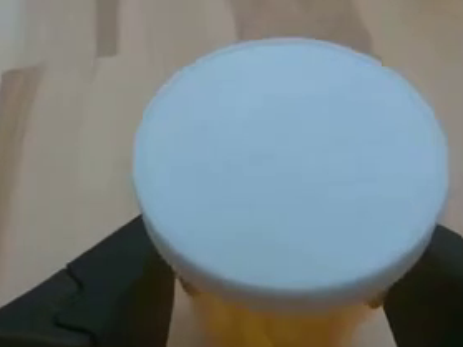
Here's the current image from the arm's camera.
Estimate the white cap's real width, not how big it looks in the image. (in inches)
1.6
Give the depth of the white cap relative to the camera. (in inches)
2.9
